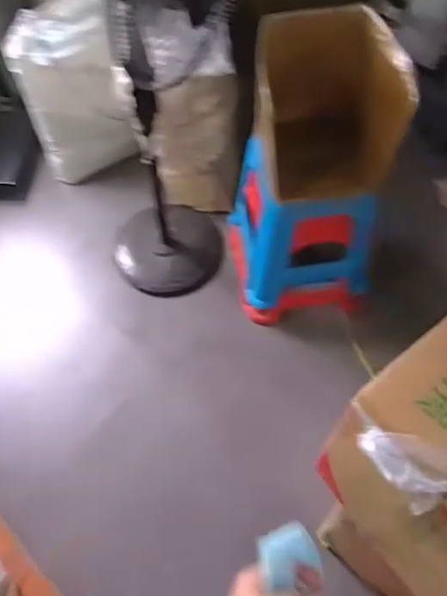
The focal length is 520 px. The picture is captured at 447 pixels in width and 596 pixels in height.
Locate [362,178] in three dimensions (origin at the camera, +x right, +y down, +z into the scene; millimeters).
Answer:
(316, -277, 1178)

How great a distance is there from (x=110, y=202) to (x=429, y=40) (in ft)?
4.780

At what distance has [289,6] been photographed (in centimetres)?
222.6

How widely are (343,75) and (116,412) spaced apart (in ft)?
5.757

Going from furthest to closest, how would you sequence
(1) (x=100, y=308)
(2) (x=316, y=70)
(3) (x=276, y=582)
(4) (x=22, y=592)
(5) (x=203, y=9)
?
(1) (x=100, y=308), (4) (x=22, y=592), (2) (x=316, y=70), (5) (x=203, y=9), (3) (x=276, y=582)

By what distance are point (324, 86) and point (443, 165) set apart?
1.215m

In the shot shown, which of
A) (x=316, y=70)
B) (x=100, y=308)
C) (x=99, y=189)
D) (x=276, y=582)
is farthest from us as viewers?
(x=100, y=308)

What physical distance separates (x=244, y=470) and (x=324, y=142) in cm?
157.5

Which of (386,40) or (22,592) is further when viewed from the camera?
(22,592)

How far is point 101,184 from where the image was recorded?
206.3cm

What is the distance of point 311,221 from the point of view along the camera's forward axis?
4.537ft

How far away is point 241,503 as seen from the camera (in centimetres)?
228.5

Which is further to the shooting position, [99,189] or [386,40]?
[99,189]

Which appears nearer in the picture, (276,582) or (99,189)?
(276,582)

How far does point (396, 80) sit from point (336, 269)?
61.7 cm

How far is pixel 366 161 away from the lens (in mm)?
1153

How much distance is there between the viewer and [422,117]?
219.8cm

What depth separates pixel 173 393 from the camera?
237.6 centimetres

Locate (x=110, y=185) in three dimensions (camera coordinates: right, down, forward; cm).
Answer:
(-46.2, -46.6, 207.3)

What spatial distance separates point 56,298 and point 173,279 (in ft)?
2.489

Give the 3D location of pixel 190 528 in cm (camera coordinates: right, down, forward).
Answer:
(-14.4, 94.6, 228.0)

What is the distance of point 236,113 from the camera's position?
1.667 m

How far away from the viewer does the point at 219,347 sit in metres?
2.356
